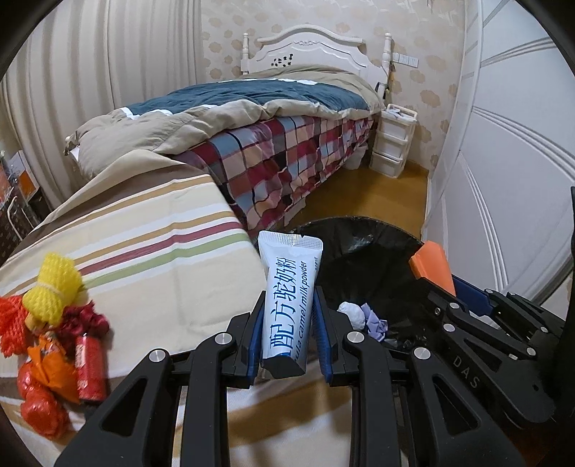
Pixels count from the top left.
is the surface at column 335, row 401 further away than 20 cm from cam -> no
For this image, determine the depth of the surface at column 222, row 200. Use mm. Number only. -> 248
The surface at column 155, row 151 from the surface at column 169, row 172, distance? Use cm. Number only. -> 10.8
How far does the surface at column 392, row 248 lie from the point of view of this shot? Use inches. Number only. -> 12.9
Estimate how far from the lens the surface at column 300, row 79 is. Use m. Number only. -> 1.407
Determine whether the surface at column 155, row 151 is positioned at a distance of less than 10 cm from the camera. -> no
